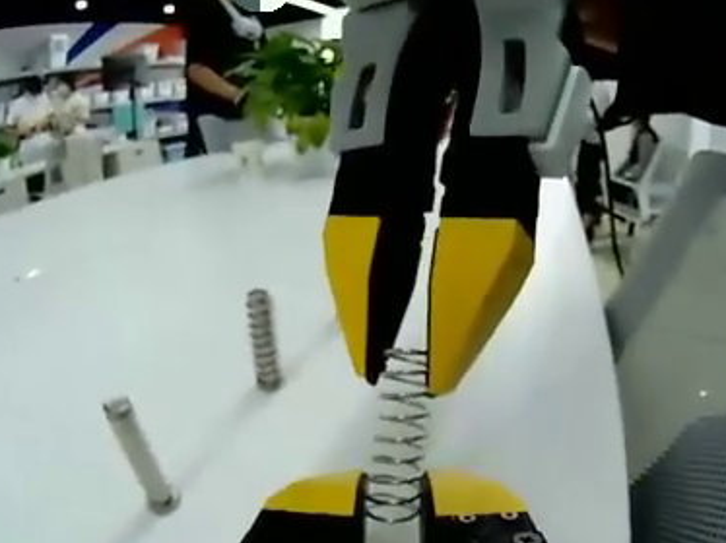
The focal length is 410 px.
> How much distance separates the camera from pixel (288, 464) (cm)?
17.4 cm
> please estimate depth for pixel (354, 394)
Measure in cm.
22.3 cm
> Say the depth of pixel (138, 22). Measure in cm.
364.4 cm
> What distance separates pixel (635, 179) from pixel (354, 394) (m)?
3.557 m
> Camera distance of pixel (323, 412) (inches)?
8.2 in
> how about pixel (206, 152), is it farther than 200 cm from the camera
No
